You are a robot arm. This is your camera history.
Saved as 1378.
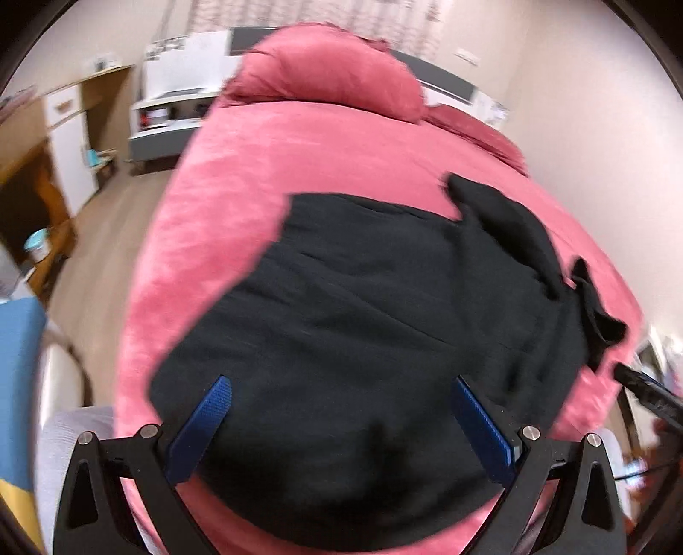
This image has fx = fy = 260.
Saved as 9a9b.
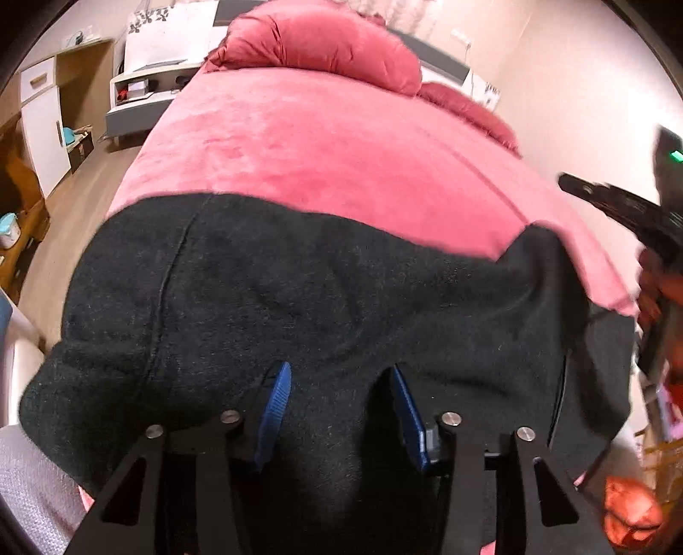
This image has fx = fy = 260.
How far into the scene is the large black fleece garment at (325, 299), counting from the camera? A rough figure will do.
0.16 m

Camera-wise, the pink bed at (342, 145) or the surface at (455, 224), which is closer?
the surface at (455, 224)

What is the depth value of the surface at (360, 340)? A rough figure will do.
0.15 m

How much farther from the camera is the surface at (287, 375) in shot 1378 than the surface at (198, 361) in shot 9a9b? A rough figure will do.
0.04 m

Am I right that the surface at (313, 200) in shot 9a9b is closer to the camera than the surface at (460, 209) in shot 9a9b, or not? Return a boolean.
true

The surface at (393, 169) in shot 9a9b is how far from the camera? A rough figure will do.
0.32 m

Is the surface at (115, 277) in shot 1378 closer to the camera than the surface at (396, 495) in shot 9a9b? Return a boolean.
false

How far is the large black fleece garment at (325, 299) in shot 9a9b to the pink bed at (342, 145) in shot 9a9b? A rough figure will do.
0.26 m

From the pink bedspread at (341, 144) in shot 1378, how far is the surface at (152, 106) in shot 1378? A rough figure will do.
1.50 m

